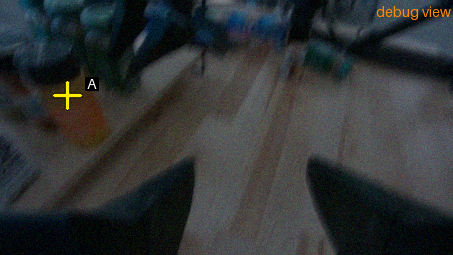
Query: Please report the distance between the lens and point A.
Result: About 8.3 inches.
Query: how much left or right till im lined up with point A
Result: 6.3 inches left.
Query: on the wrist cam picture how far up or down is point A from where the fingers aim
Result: 0.5 inches up.
